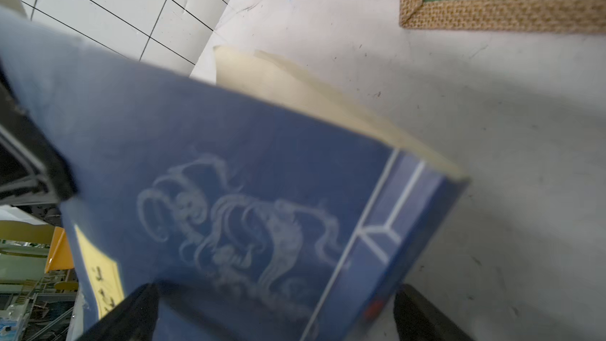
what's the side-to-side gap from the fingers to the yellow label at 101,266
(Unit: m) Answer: left 0.073 meters
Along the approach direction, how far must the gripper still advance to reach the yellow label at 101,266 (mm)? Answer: 9 millimeters
